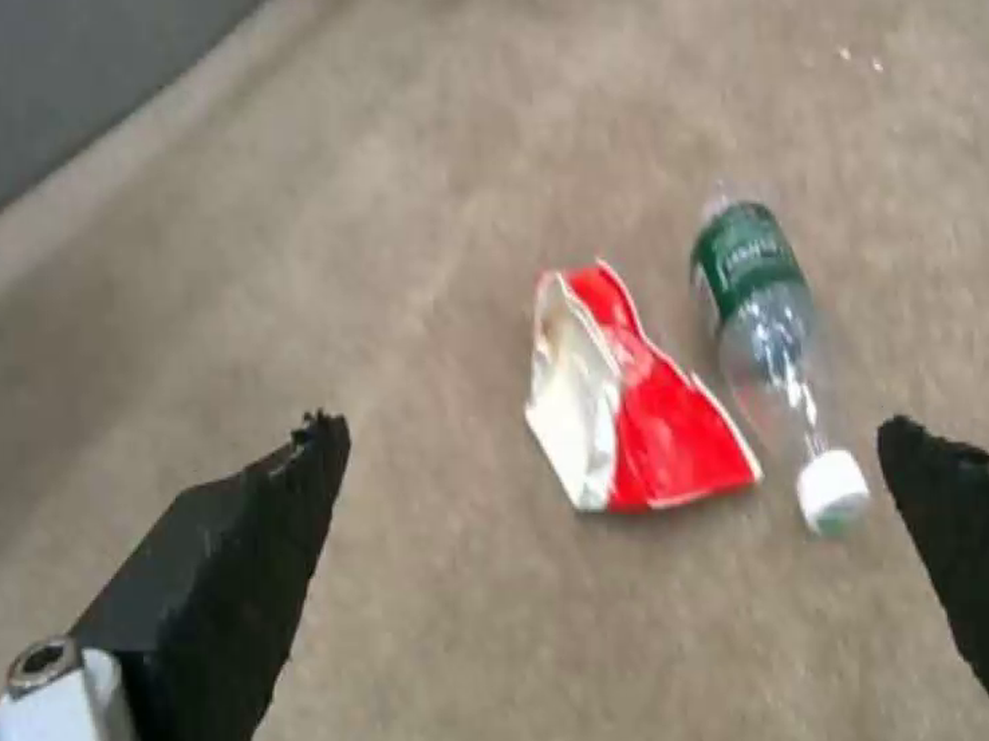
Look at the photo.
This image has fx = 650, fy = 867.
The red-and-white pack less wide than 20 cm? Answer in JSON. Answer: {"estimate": true}
